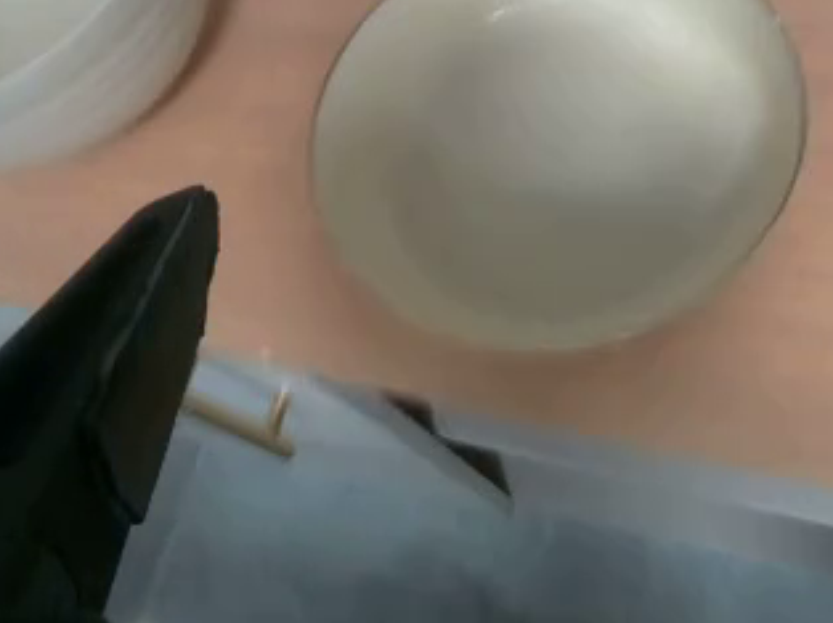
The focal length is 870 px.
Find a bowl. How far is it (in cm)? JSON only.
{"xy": [561, 136], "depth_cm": 29.3}
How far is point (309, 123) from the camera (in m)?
0.315
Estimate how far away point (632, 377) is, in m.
0.252
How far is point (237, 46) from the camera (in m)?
0.339
